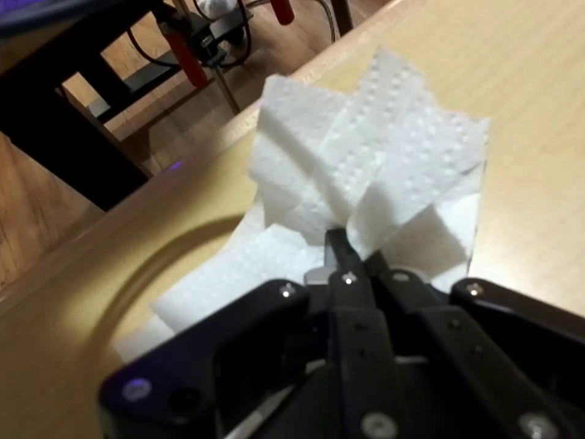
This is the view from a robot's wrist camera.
**Question:** Please estimate how far point <446, 205> lies from the crumpled white paper towel at <315, 164>. Answer in a sentence.
**Answer:** Between point <446, 205> and the crumpled white paper towel at <315, 164>, the distance is 5.4 centimetres.

**Question:** Estimate depth: the crumpled white paper towel at <315, 164>. Answer in a sentence.
**Answer:** The crumpled white paper towel at <315, 164> has a depth from the camera of 16.6 centimetres.

**Question:** Range to the wooden table at <568, 153>? Answer in a sentence.
**Answer:** As far as I can tell, the wooden table at <568, 153> is 17.5 centimetres from the camera.

